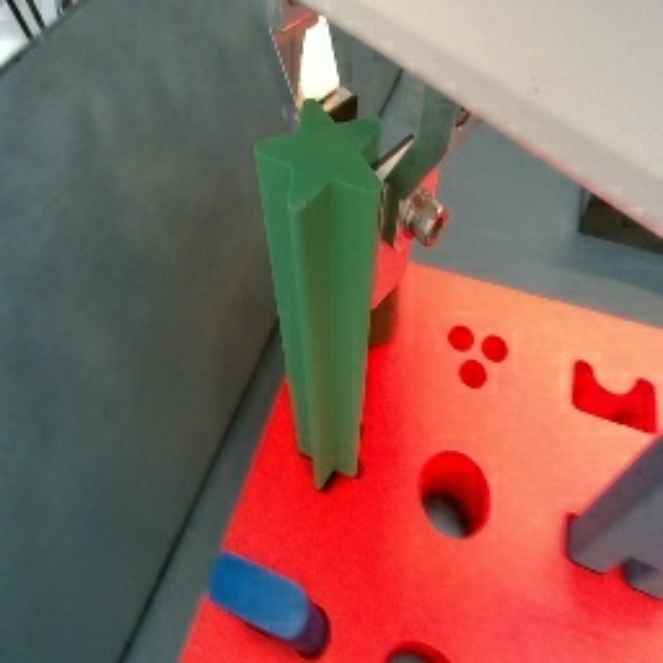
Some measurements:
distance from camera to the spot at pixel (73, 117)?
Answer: approx. 0.254 meters
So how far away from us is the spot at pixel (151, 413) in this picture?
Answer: approx. 0.264 meters
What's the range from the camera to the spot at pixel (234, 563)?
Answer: approx. 0.161 meters
